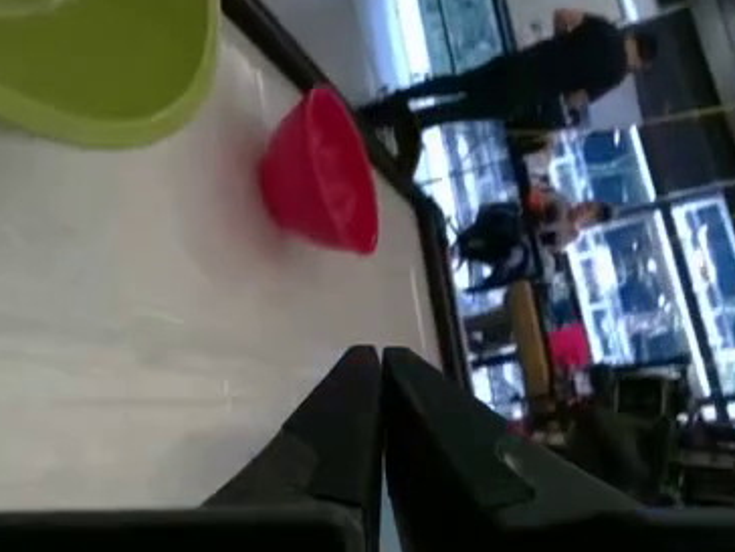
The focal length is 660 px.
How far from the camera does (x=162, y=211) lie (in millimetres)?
314

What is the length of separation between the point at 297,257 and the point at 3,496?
30.4cm

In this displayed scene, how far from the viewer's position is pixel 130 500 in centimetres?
24.5

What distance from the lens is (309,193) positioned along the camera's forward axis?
402 millimetres

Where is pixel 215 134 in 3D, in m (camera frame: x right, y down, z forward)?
(-0.093, -0.085, 0.388)

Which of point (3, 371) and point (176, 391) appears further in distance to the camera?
point (176, 391)

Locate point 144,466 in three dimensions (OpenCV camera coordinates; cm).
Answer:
(-9.0, 7.7, 25.8)

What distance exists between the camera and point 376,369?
0.096 meters

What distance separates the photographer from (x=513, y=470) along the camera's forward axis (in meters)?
0.067

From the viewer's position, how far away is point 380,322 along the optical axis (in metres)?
0.636

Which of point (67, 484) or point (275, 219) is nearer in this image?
point (67, 484)

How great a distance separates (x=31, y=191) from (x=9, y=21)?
5.9 centimetres

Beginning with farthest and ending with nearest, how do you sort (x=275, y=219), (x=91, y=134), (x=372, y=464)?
(x=275, y=219)
(x=91, y=134)
(x=372, y=464)

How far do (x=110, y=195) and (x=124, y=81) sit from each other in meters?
0.080

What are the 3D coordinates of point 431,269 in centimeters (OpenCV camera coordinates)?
(8.0, -0.8, 85.1)

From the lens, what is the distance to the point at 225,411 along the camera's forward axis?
33.1 cm

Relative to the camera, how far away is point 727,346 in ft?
12.762

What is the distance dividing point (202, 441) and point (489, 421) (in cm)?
25.2

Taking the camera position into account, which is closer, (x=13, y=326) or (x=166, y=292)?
(x=13, y=326)

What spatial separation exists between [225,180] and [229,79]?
0.081m

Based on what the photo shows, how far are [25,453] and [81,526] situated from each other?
0.644ft

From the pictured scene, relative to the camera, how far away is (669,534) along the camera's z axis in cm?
3.6

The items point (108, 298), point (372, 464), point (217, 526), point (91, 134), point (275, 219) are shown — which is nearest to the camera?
point (217, 526)
